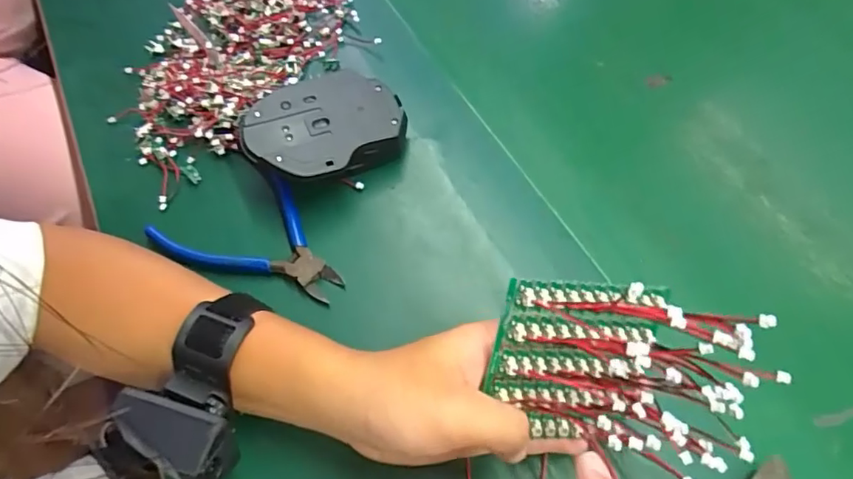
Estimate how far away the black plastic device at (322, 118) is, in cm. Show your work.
Opposite edges: (245, 155), (401, 103)
Actual size: about 11.9 cm
Size in the image = sqrt((401 - 245)^2 + (155 - 103)^2) = 164 px
Focal length: about 550 px
Depth = focal length * actual size / size in the image = 550 * 11.9 / 164 = 39.9 cm
